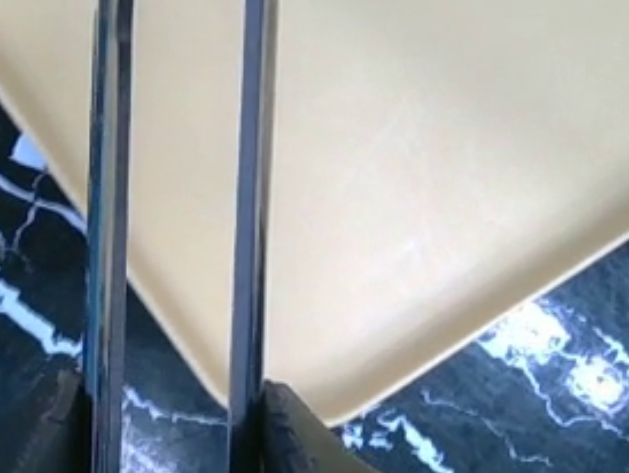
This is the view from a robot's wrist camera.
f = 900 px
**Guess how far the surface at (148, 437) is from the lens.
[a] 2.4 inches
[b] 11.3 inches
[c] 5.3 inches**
b

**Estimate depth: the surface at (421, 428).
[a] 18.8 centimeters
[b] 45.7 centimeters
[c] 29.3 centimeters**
c

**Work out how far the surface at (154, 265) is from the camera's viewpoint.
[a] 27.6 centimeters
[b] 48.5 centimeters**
a

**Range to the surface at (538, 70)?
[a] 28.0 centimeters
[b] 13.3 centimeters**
a

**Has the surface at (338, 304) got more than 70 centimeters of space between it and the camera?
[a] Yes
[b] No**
b

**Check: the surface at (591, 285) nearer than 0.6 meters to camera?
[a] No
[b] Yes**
b

